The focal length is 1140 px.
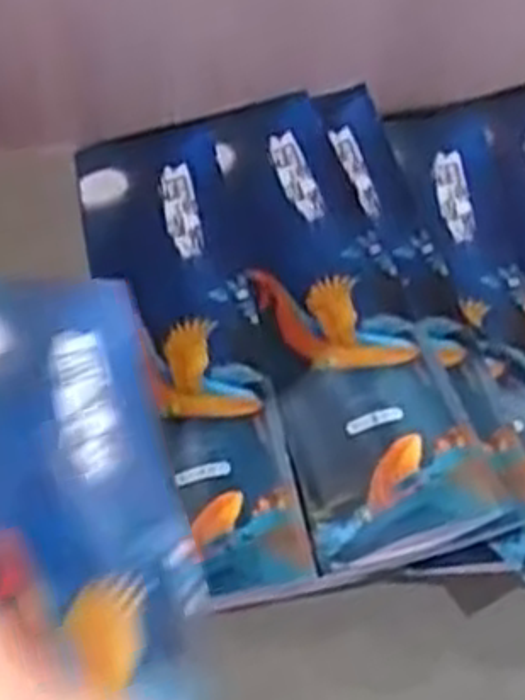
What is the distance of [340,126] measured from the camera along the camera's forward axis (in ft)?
1.961

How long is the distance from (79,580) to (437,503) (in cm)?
16.2

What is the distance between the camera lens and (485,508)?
0.441 metres

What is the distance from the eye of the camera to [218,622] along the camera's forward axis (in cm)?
43.8

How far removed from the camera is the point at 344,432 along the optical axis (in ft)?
1.547

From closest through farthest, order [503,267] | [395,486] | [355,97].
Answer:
[395,486], [503,267], [355,97]

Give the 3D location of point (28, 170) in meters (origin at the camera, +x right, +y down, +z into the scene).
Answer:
(-0.126, -0.096, 0.616)

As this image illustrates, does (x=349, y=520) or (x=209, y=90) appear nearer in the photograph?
(x=349, y=520)

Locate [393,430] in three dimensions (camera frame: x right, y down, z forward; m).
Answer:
(0.054, 0.033, 0.467)

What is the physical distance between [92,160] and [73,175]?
13mm

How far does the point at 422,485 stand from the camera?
0.448m

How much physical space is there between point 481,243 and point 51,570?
12.05 inches

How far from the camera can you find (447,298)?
52.8cm

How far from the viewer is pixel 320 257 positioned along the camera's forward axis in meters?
0.538

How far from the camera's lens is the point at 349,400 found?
481 millimetres

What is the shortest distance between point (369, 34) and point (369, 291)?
0.168 m

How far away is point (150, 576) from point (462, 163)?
0.337 meters

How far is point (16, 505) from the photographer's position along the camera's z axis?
1.149 feet

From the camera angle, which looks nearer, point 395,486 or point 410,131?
point 395,486

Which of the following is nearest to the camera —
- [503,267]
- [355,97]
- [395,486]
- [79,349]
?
[79,349]

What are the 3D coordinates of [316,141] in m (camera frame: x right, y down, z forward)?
(0.028, -0.107, 0.591)

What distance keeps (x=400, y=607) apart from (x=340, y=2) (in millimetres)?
318

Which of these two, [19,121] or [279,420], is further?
[19,121]
